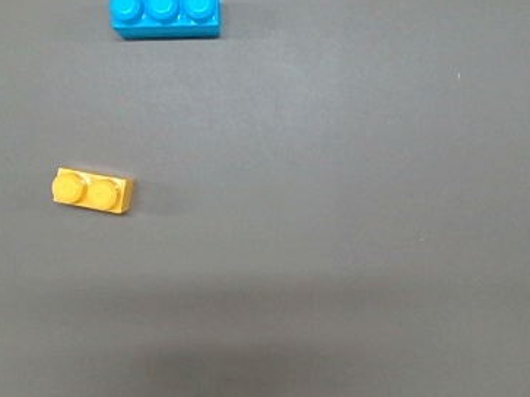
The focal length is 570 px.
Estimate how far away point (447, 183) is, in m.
0.539
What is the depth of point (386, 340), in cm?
55.2
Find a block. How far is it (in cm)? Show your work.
Location: (162, 12)
Opposite edges: (110, 14), (219, 11)
Size in the image = sqrt((219 - 110)^2 + (14 - 11)^2) = 109 px
True size ≈ 9.4 cm
Depth = focal length * true size / size in the image = 570 * 9.4 / 109 = 49.2 cm
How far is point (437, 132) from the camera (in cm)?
53.6
